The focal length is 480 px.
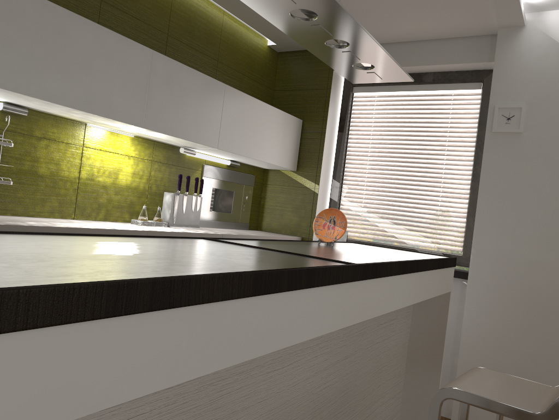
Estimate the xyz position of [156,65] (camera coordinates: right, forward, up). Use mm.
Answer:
(-678, 2680, 796)

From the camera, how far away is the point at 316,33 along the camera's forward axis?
1915 millimetres

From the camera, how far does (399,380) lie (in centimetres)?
280

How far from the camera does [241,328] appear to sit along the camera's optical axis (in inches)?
40.2

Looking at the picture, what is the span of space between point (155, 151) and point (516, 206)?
2366 mm

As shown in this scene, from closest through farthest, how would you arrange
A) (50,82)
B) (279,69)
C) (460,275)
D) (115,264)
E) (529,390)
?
1. (115,264)
2. (529,390)
3. (50,82)
4. (460,275)
5. (279,69)

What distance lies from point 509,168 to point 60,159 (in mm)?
2727

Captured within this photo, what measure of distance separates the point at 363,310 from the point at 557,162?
6.90ft

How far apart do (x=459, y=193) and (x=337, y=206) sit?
98 cm

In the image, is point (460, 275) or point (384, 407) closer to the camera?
point (384, 407)

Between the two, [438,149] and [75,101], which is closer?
[75,101]

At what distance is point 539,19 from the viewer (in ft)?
10.2

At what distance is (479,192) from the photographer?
3.24 m

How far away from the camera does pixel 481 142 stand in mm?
3503

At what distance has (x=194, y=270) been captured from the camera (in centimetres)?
97

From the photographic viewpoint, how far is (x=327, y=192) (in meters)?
4.13

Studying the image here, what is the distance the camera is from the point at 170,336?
84cm

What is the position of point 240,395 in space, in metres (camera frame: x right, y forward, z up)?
(-0.11, 1.41, -0.54)

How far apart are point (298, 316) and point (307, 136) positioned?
299cm

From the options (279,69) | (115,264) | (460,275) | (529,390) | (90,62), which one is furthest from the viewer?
(279,69)

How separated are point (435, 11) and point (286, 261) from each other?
2428mm

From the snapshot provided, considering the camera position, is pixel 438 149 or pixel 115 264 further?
pixel 438 149

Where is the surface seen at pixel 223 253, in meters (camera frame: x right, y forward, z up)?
(-0.16, 1.40, -0.13)
